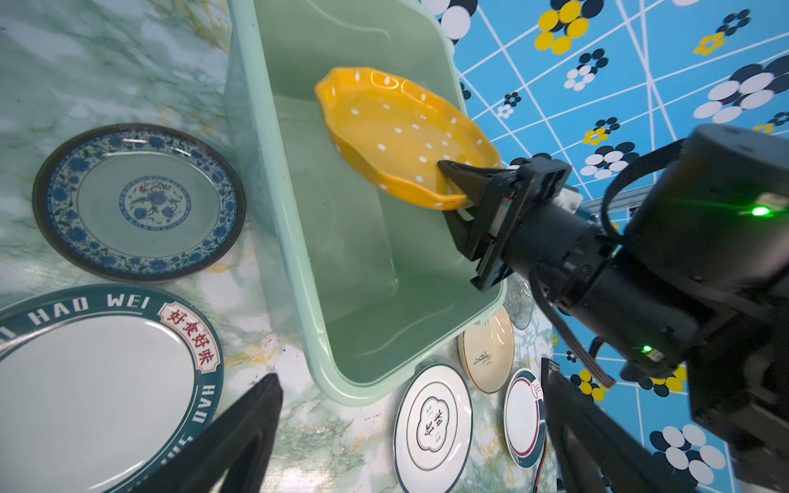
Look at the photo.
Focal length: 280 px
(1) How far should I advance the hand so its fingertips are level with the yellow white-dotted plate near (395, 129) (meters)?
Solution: 0.235 m
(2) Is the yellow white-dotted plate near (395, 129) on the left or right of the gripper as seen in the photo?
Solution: left
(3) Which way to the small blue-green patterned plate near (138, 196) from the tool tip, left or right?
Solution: left
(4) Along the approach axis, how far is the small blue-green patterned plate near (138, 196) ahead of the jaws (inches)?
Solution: 8.0 in
